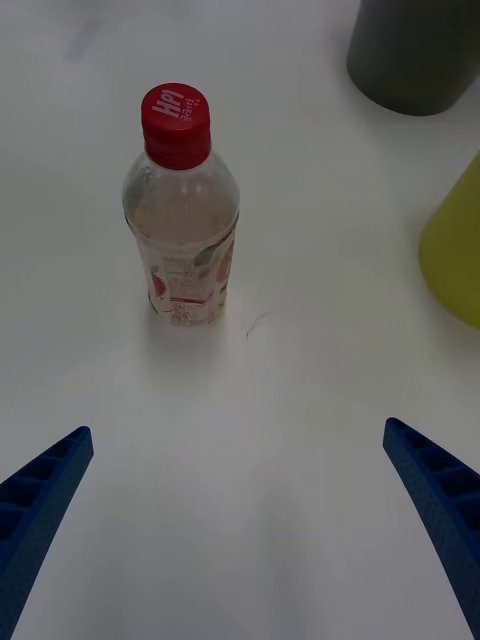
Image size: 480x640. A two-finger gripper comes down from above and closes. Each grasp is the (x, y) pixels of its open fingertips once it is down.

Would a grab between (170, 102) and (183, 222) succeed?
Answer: Yes

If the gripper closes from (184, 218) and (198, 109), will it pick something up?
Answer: Yes

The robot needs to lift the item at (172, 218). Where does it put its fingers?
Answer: [[129, 156], [230, 167]]

